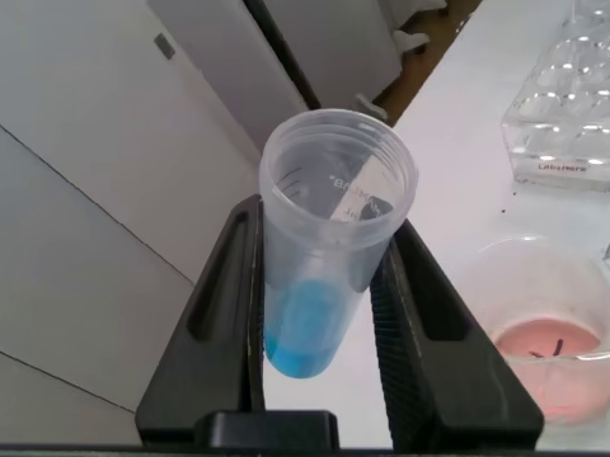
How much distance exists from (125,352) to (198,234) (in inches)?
15.50

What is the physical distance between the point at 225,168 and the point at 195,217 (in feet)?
0.59

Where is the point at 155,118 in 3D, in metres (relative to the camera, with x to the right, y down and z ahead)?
(-0.312, -0.229, 0.834)

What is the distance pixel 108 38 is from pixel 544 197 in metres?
0.74

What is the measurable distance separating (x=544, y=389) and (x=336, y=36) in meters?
1.55

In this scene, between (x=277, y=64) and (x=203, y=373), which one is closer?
(x=203, y=373)

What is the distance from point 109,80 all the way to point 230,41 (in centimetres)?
34.1

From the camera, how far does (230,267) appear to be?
0.310 ft

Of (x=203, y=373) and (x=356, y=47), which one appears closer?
(x=203, y=373)

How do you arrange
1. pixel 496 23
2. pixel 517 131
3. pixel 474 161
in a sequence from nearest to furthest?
pixel 517 131
pixel 474 161
pixel 496 23

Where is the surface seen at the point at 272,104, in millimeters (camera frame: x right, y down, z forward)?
(-91, -341, 1127)

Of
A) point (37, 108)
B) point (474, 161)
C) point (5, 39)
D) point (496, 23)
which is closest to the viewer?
point (474, 161)

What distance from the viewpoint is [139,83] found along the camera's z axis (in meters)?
0.78

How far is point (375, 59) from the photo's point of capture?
5.643 feet

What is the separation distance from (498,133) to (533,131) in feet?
0.34

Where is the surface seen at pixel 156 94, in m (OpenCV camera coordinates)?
(-0.297, -0.268, 0.800)

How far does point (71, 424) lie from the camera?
1.03m

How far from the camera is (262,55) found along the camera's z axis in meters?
1.03

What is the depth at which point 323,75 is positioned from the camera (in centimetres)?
161.2

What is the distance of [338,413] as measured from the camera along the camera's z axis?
13.51 inches

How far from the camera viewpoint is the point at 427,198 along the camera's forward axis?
440 mm

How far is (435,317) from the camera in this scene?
0.09 metres

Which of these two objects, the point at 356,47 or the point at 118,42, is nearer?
the point at 118,42
